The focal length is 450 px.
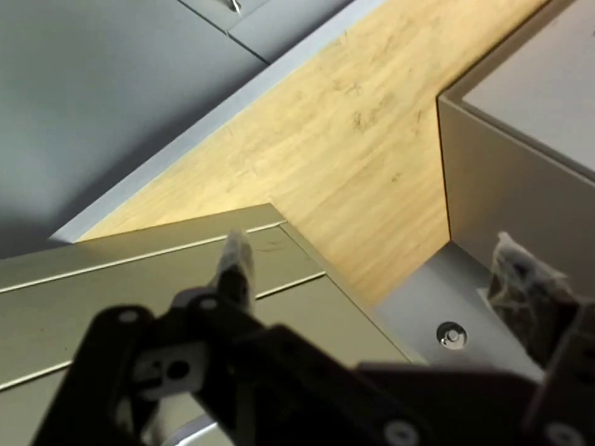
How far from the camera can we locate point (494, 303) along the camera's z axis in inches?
6.39

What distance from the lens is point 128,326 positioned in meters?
0.103

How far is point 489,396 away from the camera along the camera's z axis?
90 millimetres

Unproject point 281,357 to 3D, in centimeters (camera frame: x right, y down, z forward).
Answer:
(-0.3, 2.6, 8.8)

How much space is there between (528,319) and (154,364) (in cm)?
10.8

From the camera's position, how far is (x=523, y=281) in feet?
0.467

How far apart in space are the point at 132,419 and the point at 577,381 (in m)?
0.082

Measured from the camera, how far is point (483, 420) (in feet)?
0.274

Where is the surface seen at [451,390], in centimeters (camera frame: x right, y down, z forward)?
(3.0, 3.3, 9.1)

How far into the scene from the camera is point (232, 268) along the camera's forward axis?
0.450ft

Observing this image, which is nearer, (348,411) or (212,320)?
(348,411)

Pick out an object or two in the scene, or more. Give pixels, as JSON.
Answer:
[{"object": "handle", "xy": [191, 431]}]

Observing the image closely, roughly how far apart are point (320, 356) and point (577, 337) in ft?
0.184

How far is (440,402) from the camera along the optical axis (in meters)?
0.088

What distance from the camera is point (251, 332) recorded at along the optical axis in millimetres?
99

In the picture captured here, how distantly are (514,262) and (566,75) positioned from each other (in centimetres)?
46.7
